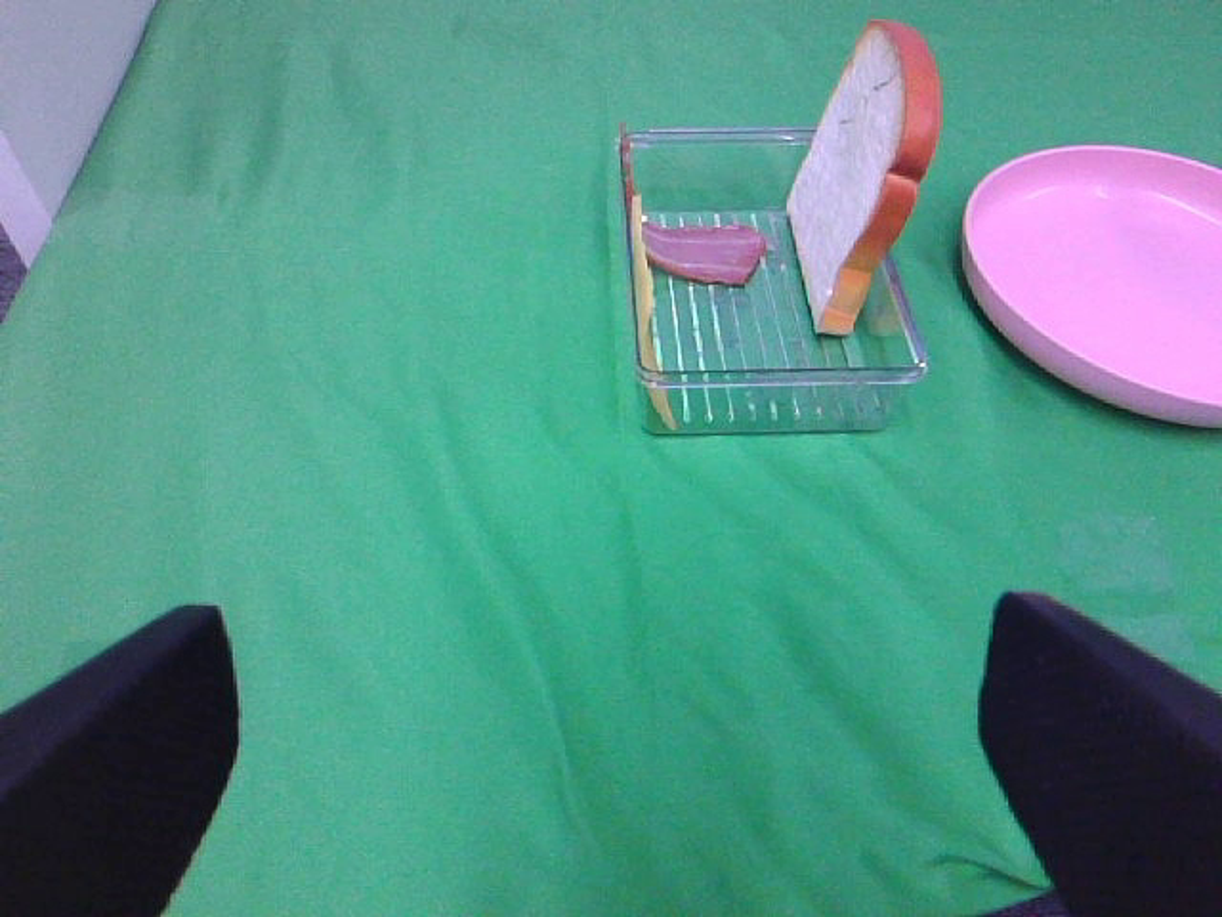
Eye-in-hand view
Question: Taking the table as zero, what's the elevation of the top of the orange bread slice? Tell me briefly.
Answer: Its top is 13.6 cm up.

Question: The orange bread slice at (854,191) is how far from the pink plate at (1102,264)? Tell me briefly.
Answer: I get 17.9 cm.

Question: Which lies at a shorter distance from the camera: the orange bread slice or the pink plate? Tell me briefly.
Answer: That's the orange bread slice.

